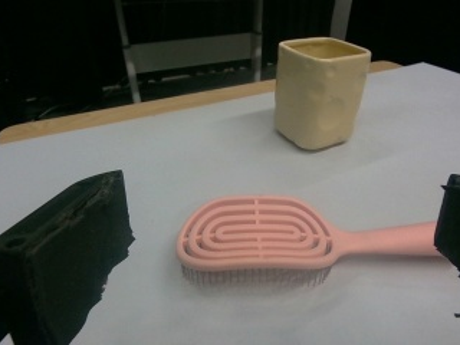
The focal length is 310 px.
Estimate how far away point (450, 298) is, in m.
0.224
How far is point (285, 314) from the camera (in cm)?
21.1
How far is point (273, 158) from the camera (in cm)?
36.2
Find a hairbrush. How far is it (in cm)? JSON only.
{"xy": [253, 239], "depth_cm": 22.0}
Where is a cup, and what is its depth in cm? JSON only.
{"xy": [324, 63], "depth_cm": 30.8}
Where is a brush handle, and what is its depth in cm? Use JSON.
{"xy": [406, 240], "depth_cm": 23.2}
